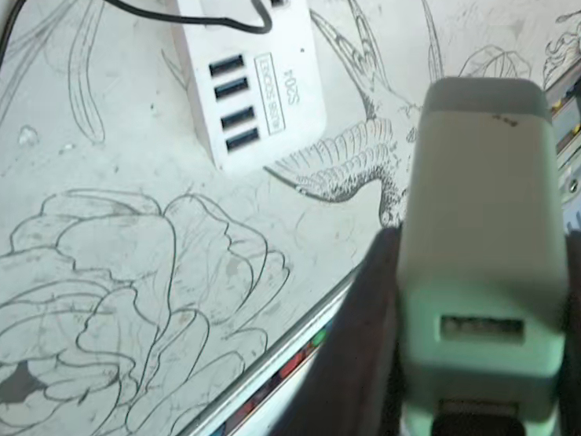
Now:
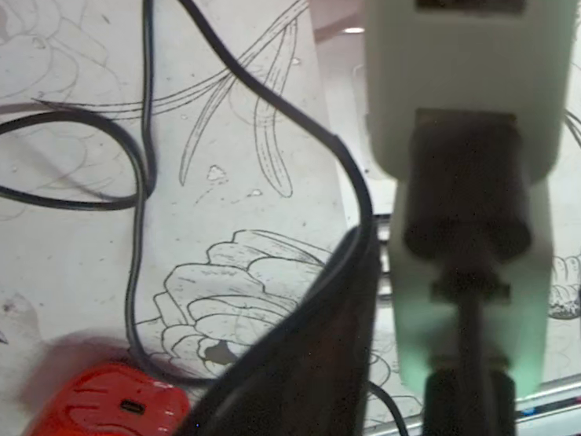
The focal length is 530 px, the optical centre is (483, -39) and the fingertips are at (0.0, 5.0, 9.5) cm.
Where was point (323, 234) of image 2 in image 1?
[135, 174]
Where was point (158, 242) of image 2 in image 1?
out of view
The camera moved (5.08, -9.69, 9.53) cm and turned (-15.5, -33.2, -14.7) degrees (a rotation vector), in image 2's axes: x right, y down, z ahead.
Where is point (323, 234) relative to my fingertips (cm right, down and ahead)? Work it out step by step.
Same point in image 1: (135, 174)
Lens distortion: small
With the camera's turn undone = (135, 174) rotated by (15.5, 33.2, 14.7) degrees = (472, -42)
Parallax in y = -42 - 234 = -276 px
Pixels from centre = -42 - (-39) = -3 px
Depth = (focal length * move down - pixels from centre * move ahead) / parallax = (530 * (-9.69) - (-3) * 9.53) / (-276) = (-5135.7 - (-28.59)) / (-276) = -5107.11 / (-276) = 18.5 cm
Right of the camera ~ -5.6 cm
Down from the camera ~ 8.9 cm
From the fingertips = (right, down, depth) - fingertips = (-5.6, 8.9, 18.5) - (0.0, 5.0, 9.5) = (-5.6, 3.9, 9.0) cm
Between the fingers? no
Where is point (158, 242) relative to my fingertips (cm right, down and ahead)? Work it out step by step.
Same point in image 1: out of view, so can't triangulate
Depth ~ 18.4 cm
Right of the camera ~ -11.3 cm
Down from the camera ~ 9.2 cm
From the fingertips = (right, down, depth) - fingertips = (-11.3, 9.2, 18.4) - (0.0, 5.0, 9.5) = (-11.3, 4.2, 8.9) cm
Between the fingers? no
